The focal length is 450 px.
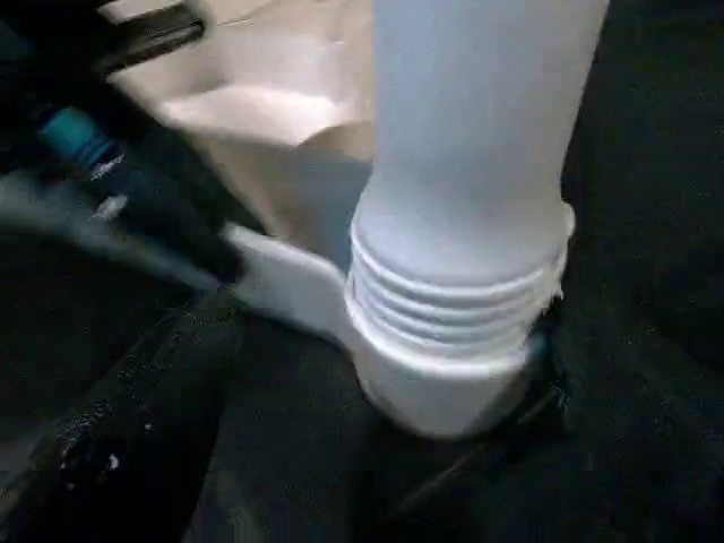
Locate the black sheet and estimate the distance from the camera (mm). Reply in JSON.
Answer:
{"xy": [226, 454], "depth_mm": 143}

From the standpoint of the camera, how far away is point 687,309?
174mm

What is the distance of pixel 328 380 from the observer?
163 mm

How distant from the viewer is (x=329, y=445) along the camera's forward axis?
5.71 inches

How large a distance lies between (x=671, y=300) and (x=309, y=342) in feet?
0.479

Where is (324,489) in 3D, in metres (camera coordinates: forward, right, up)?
(0.136, -0.012, -0.066)

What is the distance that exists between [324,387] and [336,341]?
2.0 cm

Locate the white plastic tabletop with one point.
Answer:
[283, 125]

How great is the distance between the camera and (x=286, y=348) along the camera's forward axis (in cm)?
17.4

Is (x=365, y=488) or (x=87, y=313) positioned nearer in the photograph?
(x=365, y=488)

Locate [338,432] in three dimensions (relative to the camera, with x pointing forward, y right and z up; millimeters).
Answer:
(148, -8, -53)

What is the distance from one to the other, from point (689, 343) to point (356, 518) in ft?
0.441

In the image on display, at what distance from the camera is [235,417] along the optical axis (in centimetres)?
15.3

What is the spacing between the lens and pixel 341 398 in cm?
15.8

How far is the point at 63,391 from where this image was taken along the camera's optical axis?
16.3cm

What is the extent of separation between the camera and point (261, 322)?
18.5cm

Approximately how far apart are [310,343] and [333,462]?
49 millimetres
